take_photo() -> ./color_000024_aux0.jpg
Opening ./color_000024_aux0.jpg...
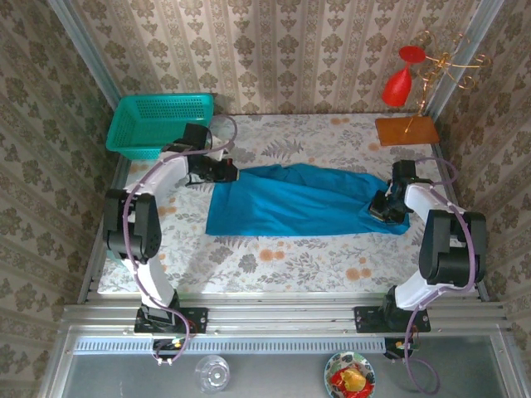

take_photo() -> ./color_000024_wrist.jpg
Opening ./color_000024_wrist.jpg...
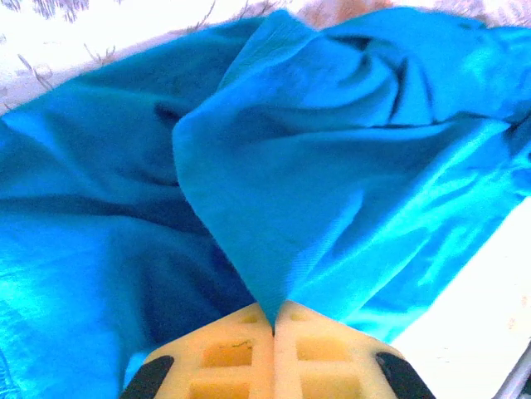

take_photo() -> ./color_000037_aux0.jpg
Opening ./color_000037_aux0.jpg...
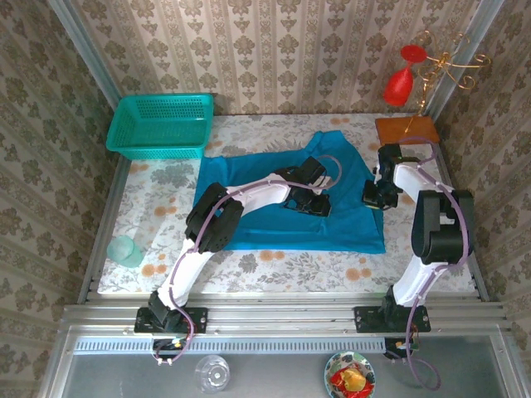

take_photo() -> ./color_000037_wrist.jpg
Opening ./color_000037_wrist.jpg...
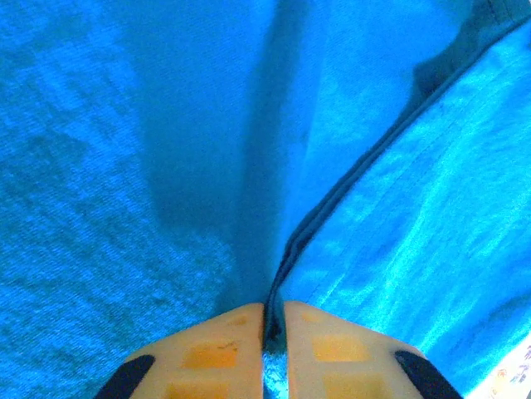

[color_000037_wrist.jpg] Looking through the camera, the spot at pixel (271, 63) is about 3.5 inches away.
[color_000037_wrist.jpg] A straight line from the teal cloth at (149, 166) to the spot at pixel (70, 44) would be 1.2 inches long.
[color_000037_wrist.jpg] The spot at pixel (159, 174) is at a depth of 3.1 inches.
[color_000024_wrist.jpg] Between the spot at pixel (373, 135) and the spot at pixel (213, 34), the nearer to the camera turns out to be the spot at pixel (213, 34).
